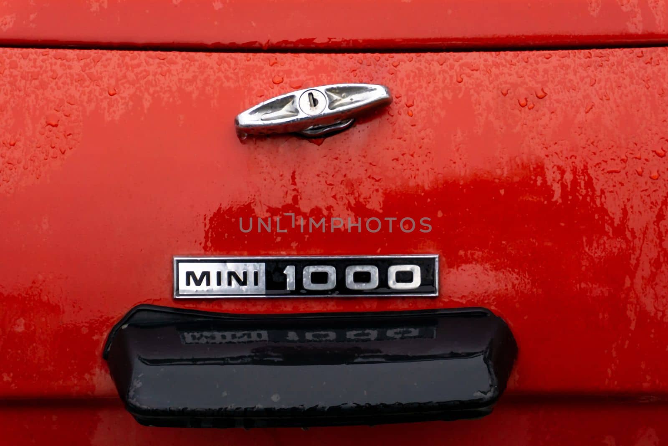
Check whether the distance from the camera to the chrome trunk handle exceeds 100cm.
no
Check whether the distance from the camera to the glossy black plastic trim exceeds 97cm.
no
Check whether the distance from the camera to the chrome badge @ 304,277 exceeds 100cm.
no
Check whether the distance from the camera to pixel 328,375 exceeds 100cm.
no
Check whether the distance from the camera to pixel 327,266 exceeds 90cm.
no
